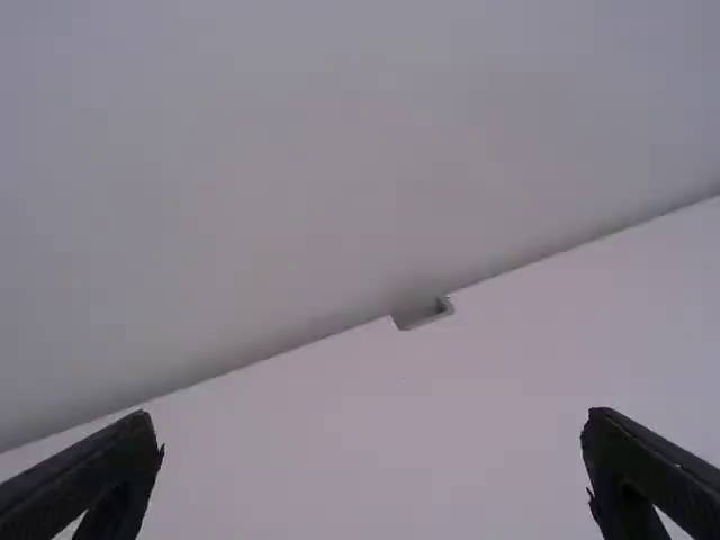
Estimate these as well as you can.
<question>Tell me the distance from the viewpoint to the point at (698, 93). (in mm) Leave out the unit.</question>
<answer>492</answer>
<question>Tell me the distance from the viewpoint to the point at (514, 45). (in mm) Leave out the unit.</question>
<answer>395</answer>
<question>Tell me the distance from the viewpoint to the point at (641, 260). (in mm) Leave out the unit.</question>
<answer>498</answer>
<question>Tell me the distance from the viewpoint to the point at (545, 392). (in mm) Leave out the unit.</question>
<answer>386</answer>
